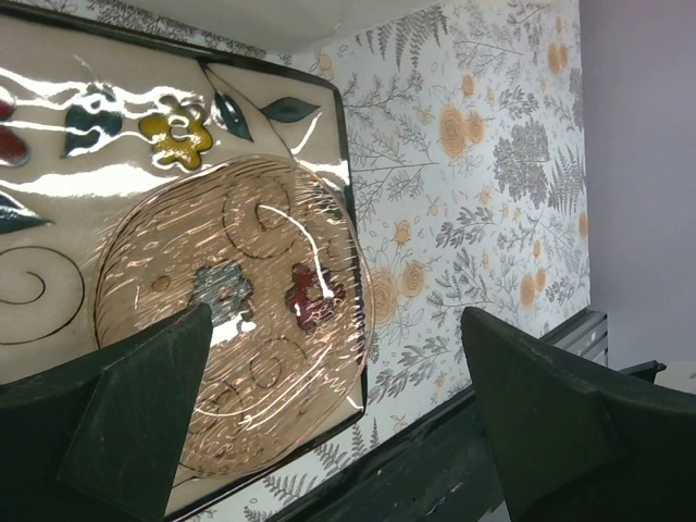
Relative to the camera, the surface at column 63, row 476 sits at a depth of 7.1 centimetres.
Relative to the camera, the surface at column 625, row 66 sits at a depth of 61.5 centimetres.
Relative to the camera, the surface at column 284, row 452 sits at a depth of 22.4 centimetres.
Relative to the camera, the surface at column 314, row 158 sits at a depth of 25.0 centimetres.
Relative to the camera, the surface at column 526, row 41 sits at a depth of 48.8 centimetres.
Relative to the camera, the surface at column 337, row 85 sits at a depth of 28.1 centimetres.
